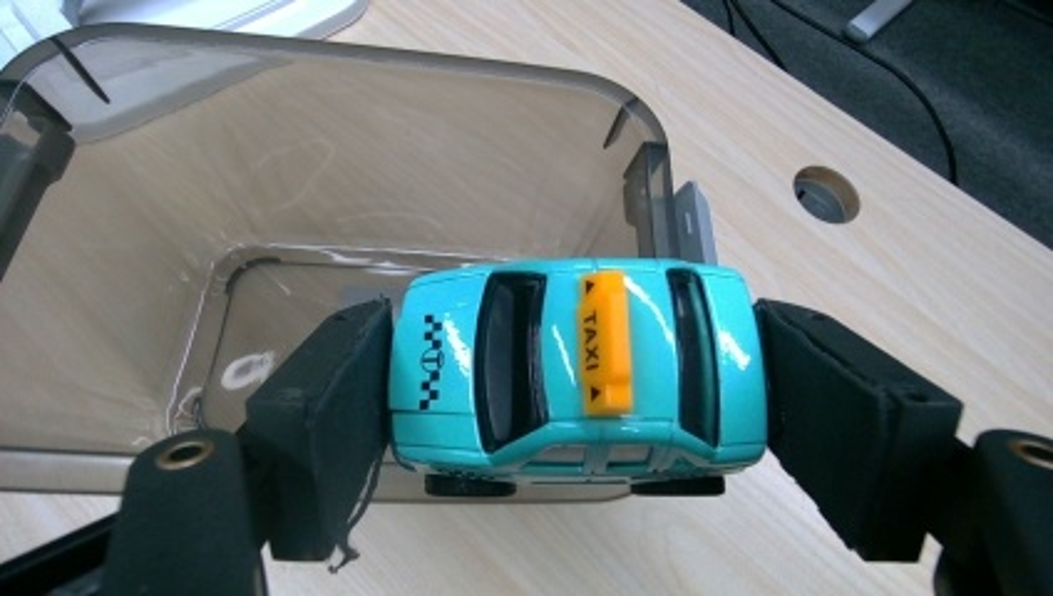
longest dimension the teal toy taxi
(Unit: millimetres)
59

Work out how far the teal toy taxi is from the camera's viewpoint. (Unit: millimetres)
79

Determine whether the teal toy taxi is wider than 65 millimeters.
no

